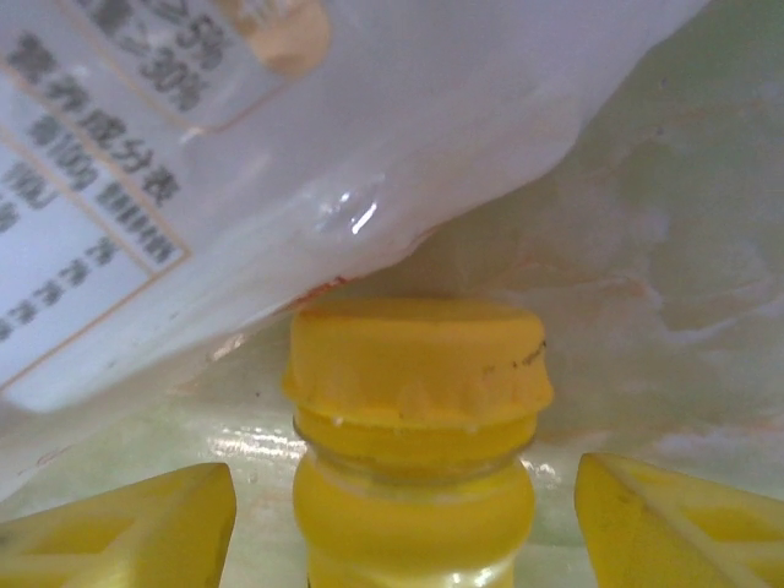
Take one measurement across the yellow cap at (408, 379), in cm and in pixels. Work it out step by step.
True size ≈ 4.1 cm
Opposite edges: (284, 379), (548, 379)
Size in the image = 548 - 284 = 264 px
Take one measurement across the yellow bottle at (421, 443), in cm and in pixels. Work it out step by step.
True size ≈ 3.3 cm
Opposite edges: (309, 443), (526, 443)
Size in the image = 526 - 309 = 217 px
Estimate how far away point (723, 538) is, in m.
0.068
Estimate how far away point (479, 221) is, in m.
0.097
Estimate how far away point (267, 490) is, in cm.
11.9
